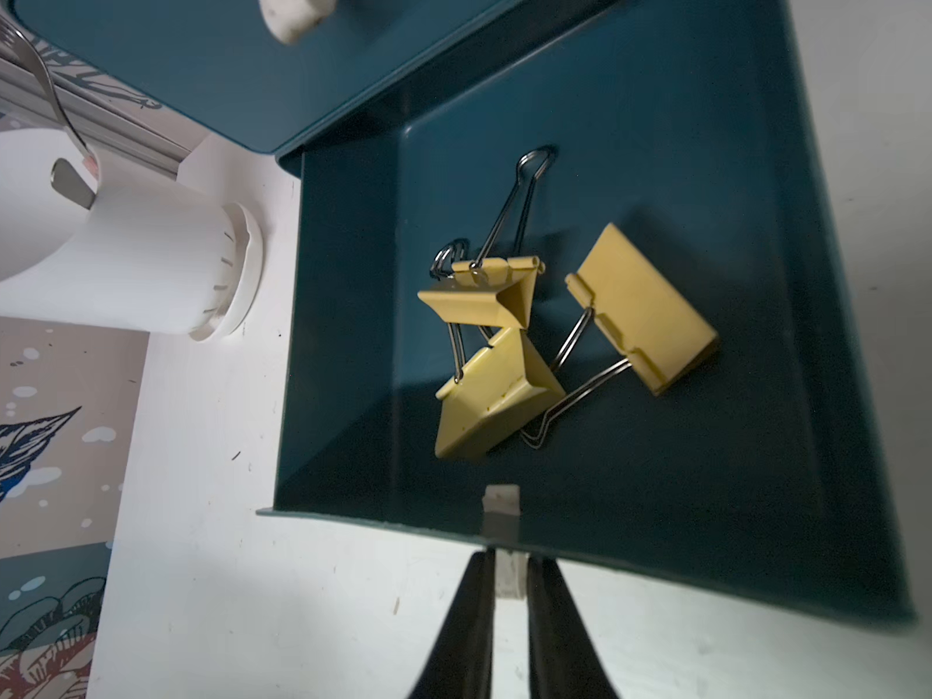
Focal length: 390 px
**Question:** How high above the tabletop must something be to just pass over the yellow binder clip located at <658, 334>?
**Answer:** Its top is 0.024 metres up.

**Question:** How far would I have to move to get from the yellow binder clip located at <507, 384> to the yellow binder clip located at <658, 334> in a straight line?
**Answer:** It comes to 0.053 metres.

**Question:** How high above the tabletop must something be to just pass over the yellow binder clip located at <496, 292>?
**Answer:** Its top is 0.038 metres up.

